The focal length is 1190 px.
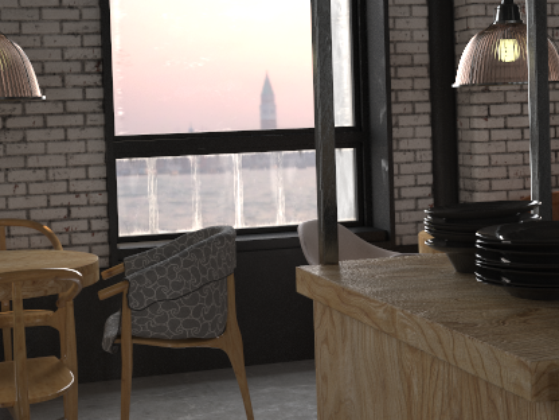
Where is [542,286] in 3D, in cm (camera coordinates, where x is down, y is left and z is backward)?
(14, -48, -217)

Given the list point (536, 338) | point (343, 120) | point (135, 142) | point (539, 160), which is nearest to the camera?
point (536, 338)

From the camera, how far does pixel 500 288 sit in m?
2.39

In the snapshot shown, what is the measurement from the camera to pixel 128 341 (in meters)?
4.80

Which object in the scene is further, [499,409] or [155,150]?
[155,150]

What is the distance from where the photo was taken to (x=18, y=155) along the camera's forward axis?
6.17 m

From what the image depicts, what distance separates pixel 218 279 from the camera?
4.93 meters

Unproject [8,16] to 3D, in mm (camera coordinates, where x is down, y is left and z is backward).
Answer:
(-987, 1383, -6092)

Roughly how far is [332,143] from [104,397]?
3.48m

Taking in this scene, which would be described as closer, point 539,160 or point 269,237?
point 539,160

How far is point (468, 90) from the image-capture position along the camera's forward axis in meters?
6.58

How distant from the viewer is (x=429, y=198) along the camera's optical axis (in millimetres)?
6836

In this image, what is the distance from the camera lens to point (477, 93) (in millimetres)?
6503

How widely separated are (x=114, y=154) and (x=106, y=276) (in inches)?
53.8

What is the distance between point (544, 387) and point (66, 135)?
4.78m

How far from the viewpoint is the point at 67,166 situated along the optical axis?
6.24 m

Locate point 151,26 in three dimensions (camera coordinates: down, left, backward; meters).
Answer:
(-1.02, 0.71, -6.60)

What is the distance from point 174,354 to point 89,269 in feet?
5.51

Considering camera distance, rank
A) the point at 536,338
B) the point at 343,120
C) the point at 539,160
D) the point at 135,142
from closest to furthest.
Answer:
the point at 536,338 < the point at 539,160 < the point at 135,142 < the point at 343,120

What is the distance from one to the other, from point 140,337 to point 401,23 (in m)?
2.68

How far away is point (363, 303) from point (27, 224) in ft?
12.6

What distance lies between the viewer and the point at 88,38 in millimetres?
6212
